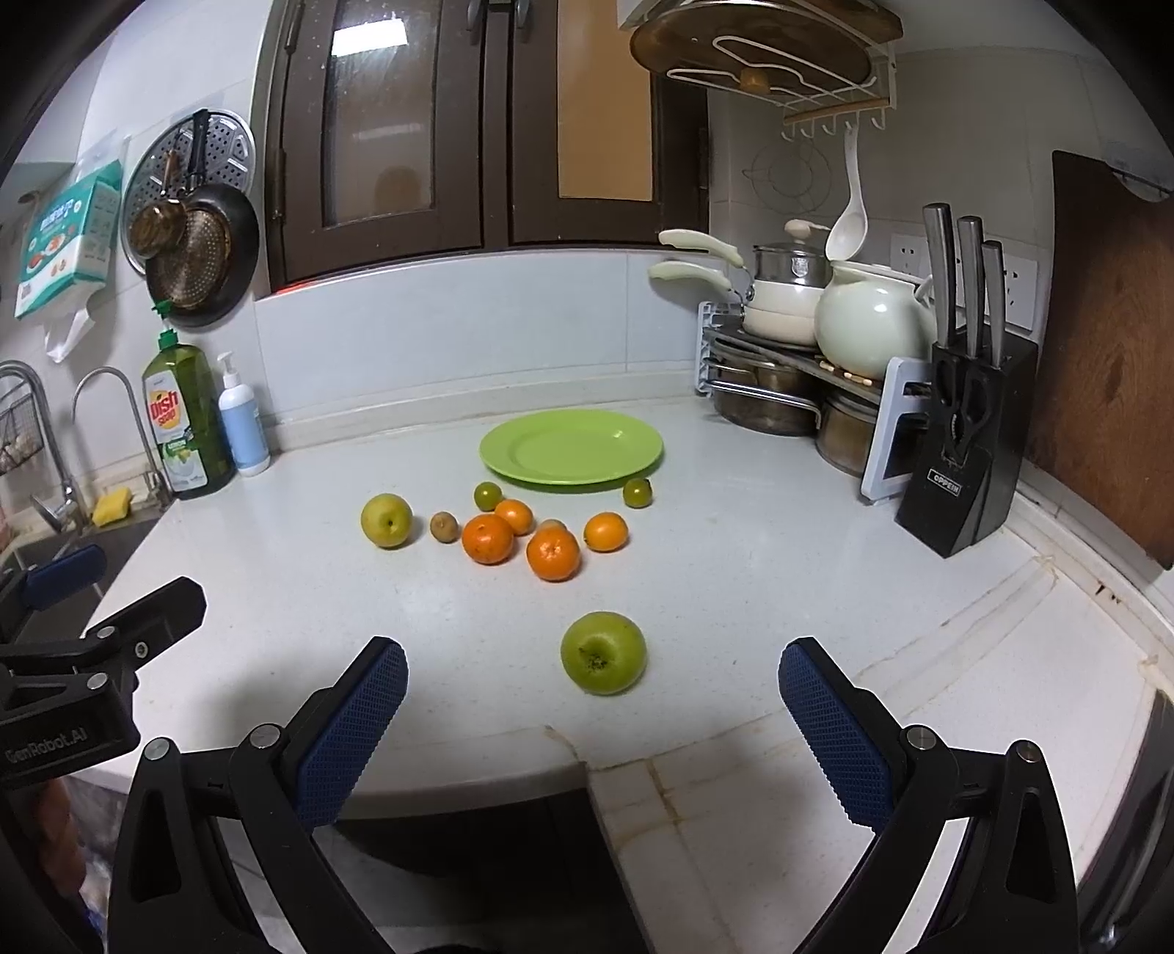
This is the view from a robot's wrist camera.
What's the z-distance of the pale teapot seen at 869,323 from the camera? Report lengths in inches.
15.4 in

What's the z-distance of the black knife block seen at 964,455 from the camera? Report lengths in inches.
12.7 in

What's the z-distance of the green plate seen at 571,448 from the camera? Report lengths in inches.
22.3 in

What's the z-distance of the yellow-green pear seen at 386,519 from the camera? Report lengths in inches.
14.6 in

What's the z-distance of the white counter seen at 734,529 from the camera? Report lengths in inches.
16.4 in

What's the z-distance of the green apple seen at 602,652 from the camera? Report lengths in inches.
9.6 in

